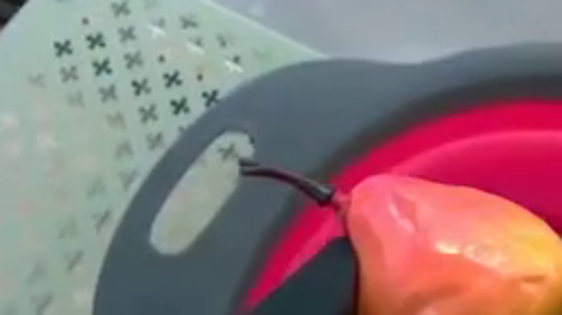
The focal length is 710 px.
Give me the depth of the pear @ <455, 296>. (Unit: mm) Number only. 86
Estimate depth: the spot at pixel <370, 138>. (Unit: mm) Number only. 178
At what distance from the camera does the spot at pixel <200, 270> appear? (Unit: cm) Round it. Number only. 16
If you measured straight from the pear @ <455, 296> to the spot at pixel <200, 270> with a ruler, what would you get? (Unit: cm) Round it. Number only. 9
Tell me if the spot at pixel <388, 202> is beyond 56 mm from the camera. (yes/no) Yes.
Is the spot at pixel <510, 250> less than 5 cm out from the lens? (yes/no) No.
